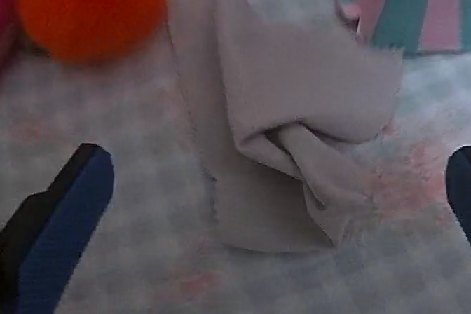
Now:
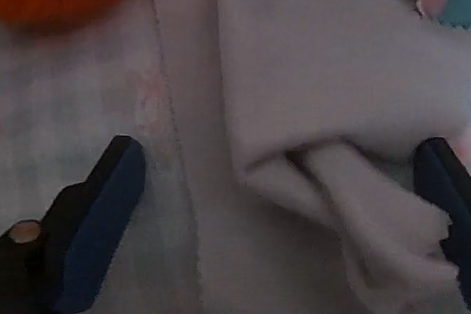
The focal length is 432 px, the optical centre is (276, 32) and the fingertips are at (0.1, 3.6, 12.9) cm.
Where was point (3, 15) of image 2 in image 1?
[59, 56]
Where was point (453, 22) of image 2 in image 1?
[381, 43]
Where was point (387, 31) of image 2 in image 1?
[334, 51]
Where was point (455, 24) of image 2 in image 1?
[383, 45]
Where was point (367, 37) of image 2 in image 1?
[320, 59]
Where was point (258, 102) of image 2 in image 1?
[246, 101]
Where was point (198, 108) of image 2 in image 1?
[208, 109]
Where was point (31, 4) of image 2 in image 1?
[80, 47]
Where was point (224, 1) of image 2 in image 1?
[221, 38]
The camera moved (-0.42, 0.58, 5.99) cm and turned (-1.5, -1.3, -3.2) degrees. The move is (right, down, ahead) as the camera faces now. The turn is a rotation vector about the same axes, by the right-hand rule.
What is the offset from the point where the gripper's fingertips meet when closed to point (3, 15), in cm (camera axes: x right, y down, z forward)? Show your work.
In image 1: (59, 56)
Lens distortion: too large to triangulate
Estimated depth ≈ 11.8 cm
Right of the camera ≈ -8.7 cm
Down from the camera ≈ -0.5 cm
Offset = (right, down, depth) - fingertips = (-8.7, -0.5, 11.8) - (0.1, 3.6, 12.9) = (-8.8, -4.1, -1.1) cm
Would the fingertips close on that exact spot? no
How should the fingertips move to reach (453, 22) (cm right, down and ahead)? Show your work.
In image 1: (381, 43)
Lens distortion: too large to triangulate
Estimated depth ≈ 12.5 cm
Right of the camera ≈ 5.4 cm
Down from the camera ≈ -0.3 cm
Offset = (right, down, depth) - fingertips = (5.4, -0.3, 12.5) - (0.1, 3.6, 12.9) = (5.3, -3.9, -0.4) cm
Would the fingertips close on that exact spot? no
